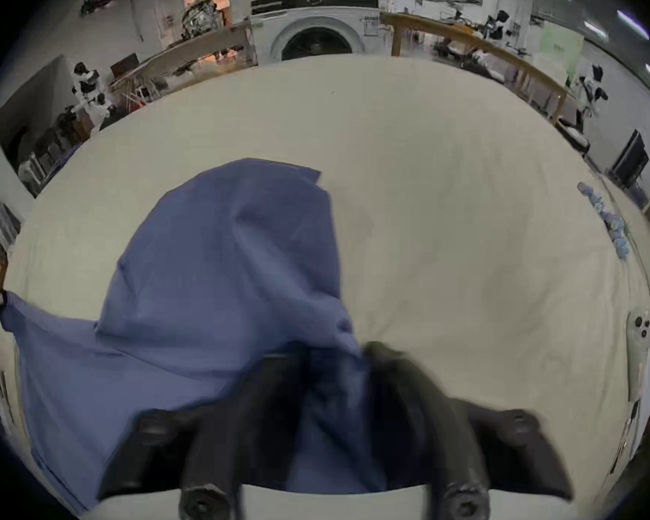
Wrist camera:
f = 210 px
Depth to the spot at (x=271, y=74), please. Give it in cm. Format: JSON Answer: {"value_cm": 33.3}
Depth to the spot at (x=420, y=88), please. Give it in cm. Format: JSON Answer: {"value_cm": 27.3}
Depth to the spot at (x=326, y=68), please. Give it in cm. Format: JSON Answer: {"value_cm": 33.1}
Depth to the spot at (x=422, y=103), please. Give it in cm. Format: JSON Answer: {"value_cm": 23.7}
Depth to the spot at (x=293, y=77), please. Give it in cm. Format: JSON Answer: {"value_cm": 30.9}
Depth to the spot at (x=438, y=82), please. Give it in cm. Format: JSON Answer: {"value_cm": 30.3}
